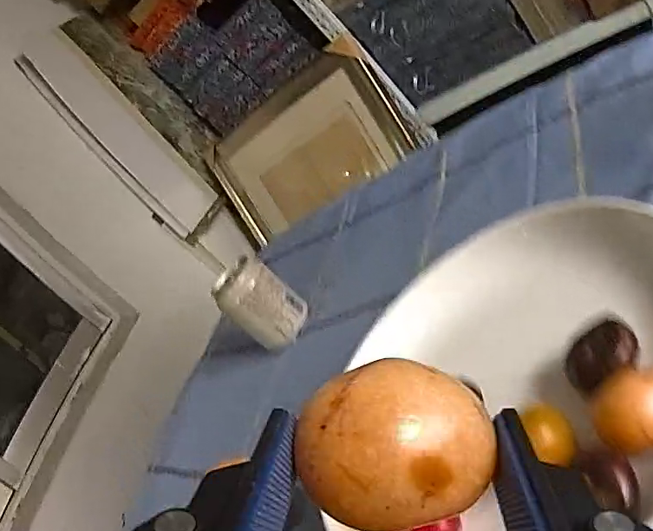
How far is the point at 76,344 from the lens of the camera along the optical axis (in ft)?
4.636

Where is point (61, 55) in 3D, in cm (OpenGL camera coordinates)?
(-85.7, 66.6, -145.0)

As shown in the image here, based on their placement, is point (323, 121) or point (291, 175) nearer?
point (323, 121)

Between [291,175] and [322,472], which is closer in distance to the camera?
[322,472]

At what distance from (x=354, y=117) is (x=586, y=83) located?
93.8cm

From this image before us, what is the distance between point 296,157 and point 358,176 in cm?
19.3

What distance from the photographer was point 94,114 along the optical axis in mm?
1505

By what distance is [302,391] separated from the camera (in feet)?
1.525

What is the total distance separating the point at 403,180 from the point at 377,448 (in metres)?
0.536

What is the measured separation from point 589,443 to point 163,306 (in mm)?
1438

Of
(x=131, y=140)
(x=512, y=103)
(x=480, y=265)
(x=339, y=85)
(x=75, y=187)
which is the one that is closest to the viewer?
(x=480, y=265)

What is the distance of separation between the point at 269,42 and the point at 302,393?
4.169ft

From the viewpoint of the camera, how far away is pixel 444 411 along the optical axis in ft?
0.342

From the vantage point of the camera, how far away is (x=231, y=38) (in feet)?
4.922

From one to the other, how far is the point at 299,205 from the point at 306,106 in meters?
0.321

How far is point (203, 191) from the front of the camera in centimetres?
171.5

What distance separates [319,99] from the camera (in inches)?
53.78

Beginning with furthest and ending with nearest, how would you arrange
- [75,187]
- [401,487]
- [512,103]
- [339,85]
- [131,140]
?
[131,140], [75,187], [339,85], [512,103], [401,487]

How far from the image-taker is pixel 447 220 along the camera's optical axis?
0.483 m

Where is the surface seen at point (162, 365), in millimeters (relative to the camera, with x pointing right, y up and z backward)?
(-470, -277, -1449)

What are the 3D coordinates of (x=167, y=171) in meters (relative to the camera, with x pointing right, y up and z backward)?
(-0.512, 0.302, -1.643)

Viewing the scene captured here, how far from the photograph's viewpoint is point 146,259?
1.534 metres
